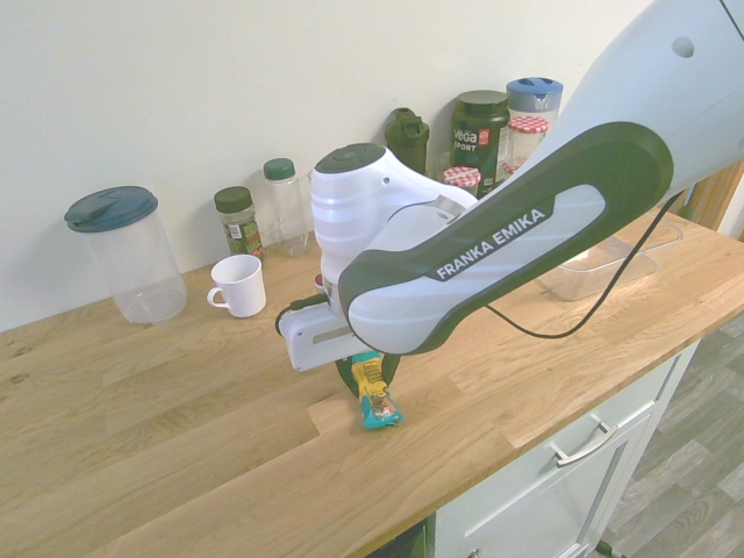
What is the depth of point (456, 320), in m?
0.337
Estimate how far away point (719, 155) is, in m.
0.253
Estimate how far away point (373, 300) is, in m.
0.345
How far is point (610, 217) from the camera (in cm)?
26.2
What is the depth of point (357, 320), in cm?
36.3
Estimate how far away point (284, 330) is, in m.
0.521
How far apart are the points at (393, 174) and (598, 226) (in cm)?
19.2
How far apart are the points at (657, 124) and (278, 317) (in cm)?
38.9
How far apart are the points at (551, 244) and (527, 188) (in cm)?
3.9
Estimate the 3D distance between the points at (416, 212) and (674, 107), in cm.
20.1
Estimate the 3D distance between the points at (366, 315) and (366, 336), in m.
0.024
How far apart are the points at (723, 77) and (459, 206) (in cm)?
20.6
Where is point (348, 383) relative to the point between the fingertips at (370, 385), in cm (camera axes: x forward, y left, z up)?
-3.9, 2.9, 1.2
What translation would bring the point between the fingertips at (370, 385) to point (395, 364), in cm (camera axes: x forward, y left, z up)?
-2.5, -3.5, 3.4
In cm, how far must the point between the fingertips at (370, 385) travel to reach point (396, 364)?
5.5
